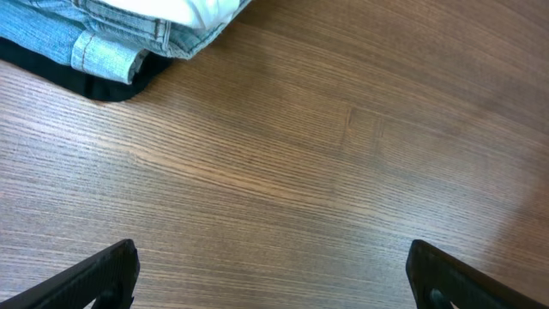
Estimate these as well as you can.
Query: which way do i move the gripper sideways to line up with the cloth @ [43, 25]?
Result: Left
Query: Taking the black fabric @ [99, 89] as the reference, is the white garment @ [201, 14] closer or farther from the camera's point of view?
Result: Closer
Query: Assuming the black fabric @ [99, 89] stays put, should the white garment @ [201, 14] be carried down or up in the picture to reach it?
Result: Down
Query: If only the black fabric @ [99, 89] can move, must it move right to line up with the gripper?
Result: Yes
Query: Seen from the wrist camera, is moving the white garment @ [201, 14] toward the black fabric @ [99, 89] a move to the right or to the left?
Result: Left
Query: Direction in the image for moving the cloth @ [43, 25] to the black fabric @ [99, 89]? Answer up or down.
Result: Down
